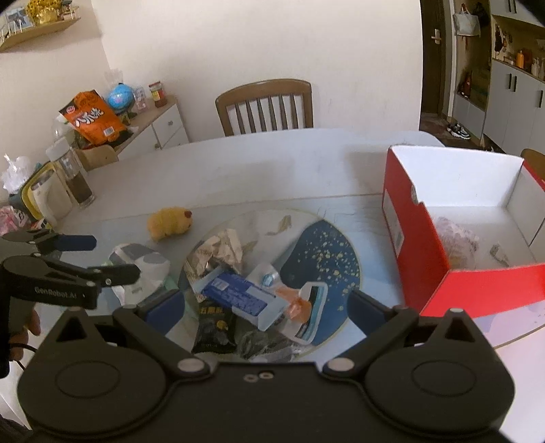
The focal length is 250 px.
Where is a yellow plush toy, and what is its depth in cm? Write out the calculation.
Pixel: (167, 222)
Endpoints: (165, 207), (173, 234)
Size in the image = √((173 - 165)² + (234 - 207)²) = 28 px
Actual size ≈ 4.5 cm
Distance from the camera = focal length · actual size / size in the image = 250 · 4.5 / 28 = 40.2 cm
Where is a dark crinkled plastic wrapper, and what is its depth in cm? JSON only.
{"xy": [216, 320], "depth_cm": 25.4}
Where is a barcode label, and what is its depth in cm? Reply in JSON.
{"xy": [392, 222], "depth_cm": 31.6}
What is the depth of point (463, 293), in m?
0.175
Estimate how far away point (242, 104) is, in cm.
111.7
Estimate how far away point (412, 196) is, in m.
0.239
